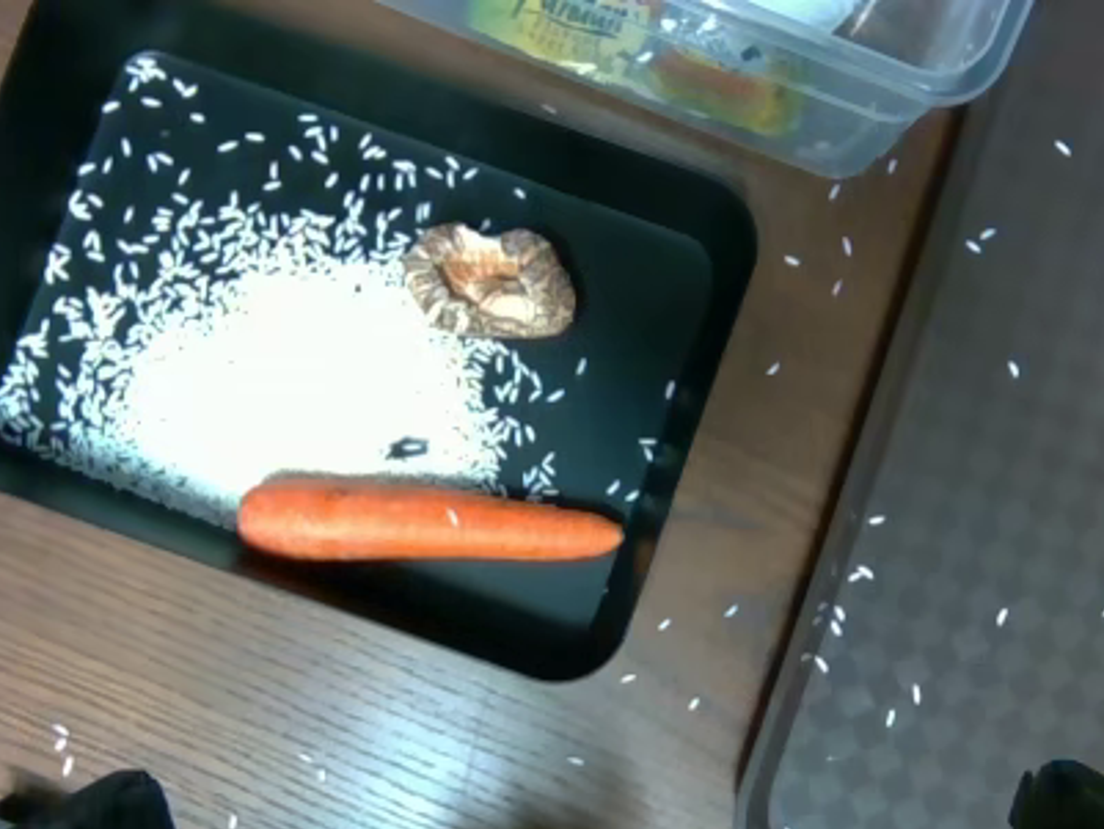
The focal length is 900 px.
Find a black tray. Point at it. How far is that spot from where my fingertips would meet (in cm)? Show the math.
Where the fingertips would meet: pixel (587, 814), depth: about 9.5 cm
Black tray: pixel (648, 224), depth: about 35.1 cm
Forward = object depth - fingertip depth = 35.1 - 9.5 = 25.6 cm
Right of the fingertips: about 2.1 cm
Down from the fingertips: about -14.1 cm
Straight-line distance = sqrt(forward^2 + right^2 + down^2) = sqrt(25.6^2 + 2.1^2 + (-14.1)^2) = 29.3 cm
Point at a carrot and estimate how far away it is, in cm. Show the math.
Location: (317, 521)
Edge pixels: (241, 514), (620, 541)
Size in the image = sqrt((620 - 241)^2 + (541 - 514)^2) = 380 px
True size: about 13.7 cm
Depth = focal length * true size / size in the image = 900 * 13.7 / 380 = 32.4 cm
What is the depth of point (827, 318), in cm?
35.0
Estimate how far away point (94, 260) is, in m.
0.347
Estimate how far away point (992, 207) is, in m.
0.350
